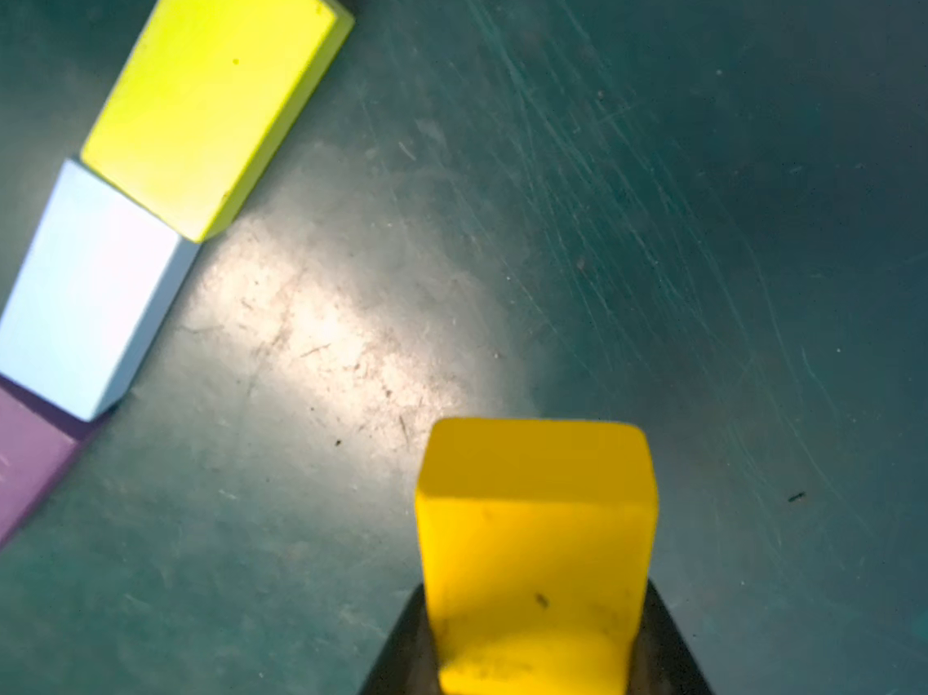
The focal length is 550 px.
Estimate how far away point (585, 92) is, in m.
0.132
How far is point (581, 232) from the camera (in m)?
0.144
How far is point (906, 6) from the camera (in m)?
0.126
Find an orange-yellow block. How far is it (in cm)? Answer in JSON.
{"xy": [533, 493], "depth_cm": 6.8}
